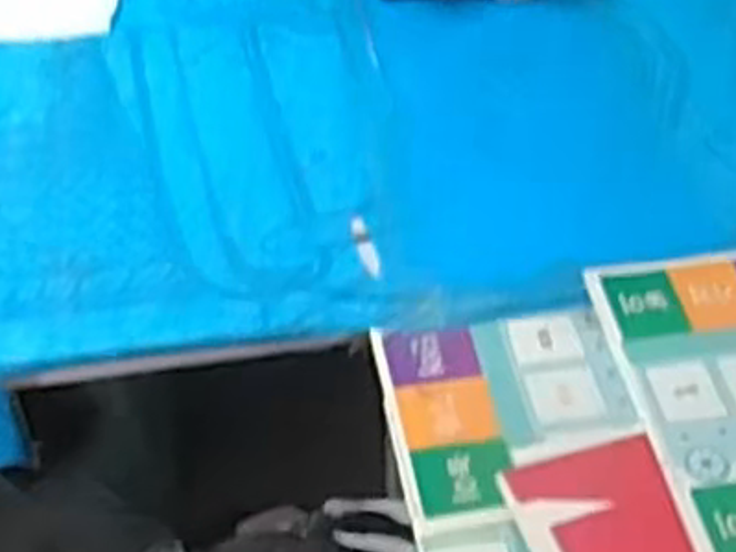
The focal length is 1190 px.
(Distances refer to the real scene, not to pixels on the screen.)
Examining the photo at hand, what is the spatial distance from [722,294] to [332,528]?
45.5 cm

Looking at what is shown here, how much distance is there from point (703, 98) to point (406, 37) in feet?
1.264

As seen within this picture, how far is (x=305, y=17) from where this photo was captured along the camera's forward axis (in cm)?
155.5

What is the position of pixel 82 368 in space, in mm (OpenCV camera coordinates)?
(-279, 90, 1181)

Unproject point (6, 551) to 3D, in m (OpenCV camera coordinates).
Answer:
(-0.287, 0.219, 0.969)

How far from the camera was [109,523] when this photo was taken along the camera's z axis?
97.8cm

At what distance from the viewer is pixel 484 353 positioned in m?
1.142

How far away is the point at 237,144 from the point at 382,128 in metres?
0.171

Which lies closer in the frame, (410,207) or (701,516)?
(701,516)

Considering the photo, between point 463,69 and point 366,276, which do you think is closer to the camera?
point 366,276

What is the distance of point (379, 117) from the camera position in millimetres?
1418

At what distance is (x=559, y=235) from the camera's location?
126.3cm

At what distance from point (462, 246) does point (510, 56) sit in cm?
37.5

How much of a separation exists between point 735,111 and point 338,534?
728 mm

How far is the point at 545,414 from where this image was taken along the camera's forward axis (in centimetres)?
108.7

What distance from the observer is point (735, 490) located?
1.024 metres

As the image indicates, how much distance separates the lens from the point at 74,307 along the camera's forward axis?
3.921 feet

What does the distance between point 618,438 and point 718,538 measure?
0.122 metres

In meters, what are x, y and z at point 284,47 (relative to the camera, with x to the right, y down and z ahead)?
(-0.105, -0.289, 1.508)

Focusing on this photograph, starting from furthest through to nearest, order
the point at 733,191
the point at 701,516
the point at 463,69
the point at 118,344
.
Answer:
the point at 463,69 → the point at 733,191 → the point at 118,344 → the point at 701,516

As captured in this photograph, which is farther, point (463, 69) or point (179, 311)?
point (463, 69)

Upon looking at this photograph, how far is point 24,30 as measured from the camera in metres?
1.549

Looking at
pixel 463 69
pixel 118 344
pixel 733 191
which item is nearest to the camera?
pixel 118 344
